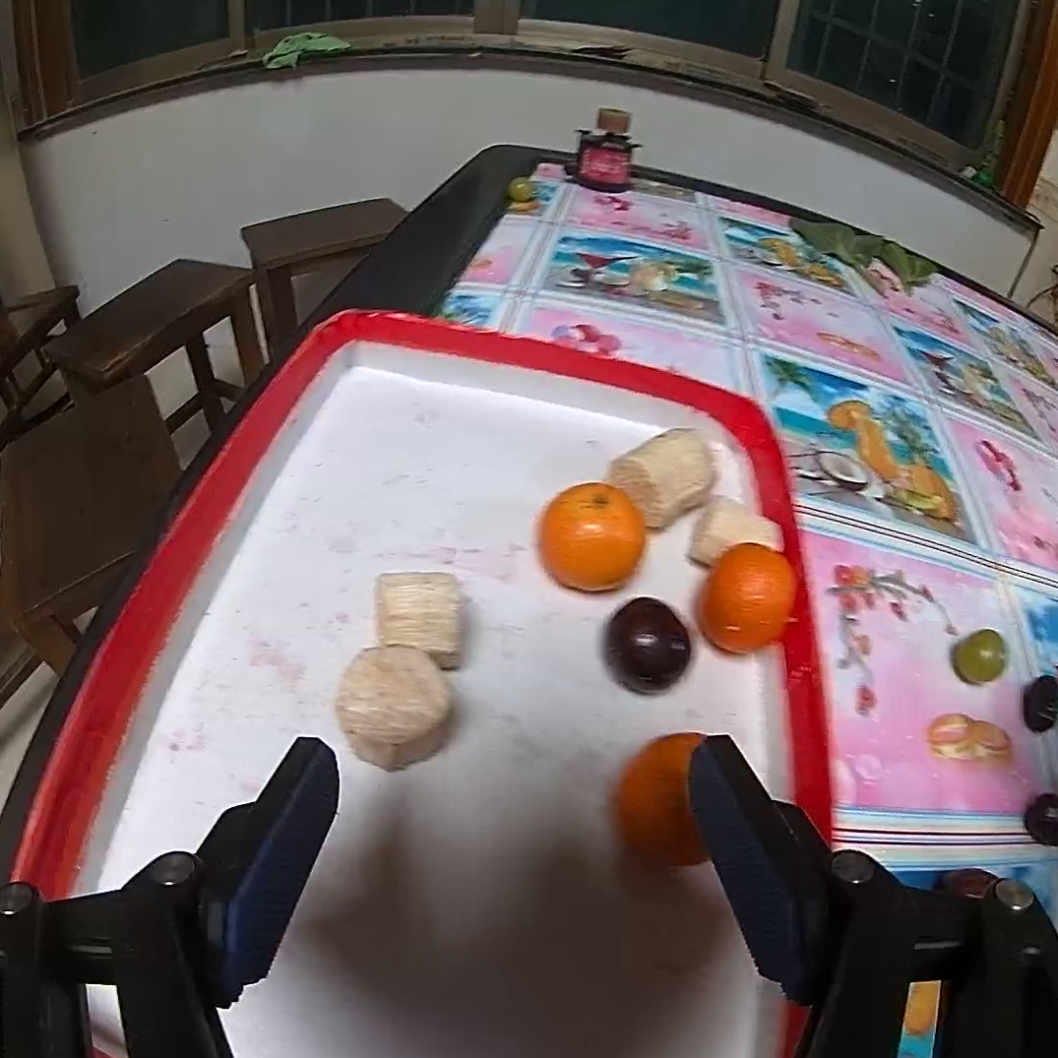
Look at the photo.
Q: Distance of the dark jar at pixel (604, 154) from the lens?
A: 49.1 centimeters
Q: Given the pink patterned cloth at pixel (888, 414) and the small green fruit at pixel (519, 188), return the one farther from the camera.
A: the small green fruit
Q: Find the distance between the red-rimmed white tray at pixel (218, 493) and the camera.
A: 19.1 centimeters
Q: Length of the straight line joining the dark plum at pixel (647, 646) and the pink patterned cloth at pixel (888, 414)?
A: 27.6 centimeters
